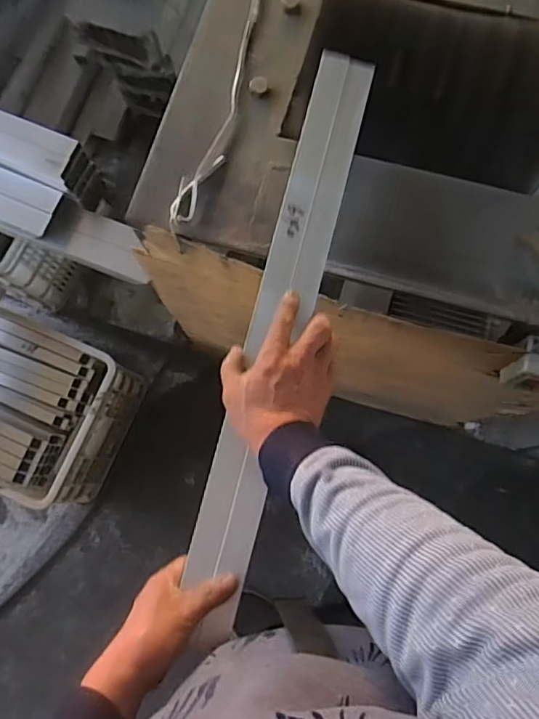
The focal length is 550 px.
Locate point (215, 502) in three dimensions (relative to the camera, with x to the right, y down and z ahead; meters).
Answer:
(-0.054, 0.142, 0.548)

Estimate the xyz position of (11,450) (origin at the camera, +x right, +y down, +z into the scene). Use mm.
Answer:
(-559, 198, 1196)

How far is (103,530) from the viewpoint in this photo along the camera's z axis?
1.330m

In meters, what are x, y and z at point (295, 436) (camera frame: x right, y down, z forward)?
(0.024, 0.072, 0.516)

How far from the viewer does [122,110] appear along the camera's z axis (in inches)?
54.63

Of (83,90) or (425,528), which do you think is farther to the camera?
(83,90)

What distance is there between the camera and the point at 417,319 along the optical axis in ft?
3.399

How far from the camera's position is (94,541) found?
1.327m

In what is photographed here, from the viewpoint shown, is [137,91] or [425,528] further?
[137,91]

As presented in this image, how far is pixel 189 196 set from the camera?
66.4 centimetres

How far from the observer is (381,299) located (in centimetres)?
104.9

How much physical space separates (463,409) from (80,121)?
1160mm

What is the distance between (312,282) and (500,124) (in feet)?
0.998

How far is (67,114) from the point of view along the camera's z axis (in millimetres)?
1398

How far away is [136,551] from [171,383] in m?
0.411

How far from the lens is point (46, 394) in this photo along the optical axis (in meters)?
1.228

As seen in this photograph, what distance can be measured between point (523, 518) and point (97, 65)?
1.454 m

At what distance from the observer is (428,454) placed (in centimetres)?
127.2

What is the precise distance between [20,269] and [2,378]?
24.6 centimetres

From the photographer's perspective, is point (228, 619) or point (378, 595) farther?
point (228, 619)

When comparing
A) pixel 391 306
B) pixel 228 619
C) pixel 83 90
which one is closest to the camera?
pixel 228 619

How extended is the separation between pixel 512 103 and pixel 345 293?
48.7cm

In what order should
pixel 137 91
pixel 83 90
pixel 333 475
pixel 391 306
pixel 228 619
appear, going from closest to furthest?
pixel 333 475 → pixel 228 619 → pixel 391 306 → pixel 137 91 → pixel 83 90
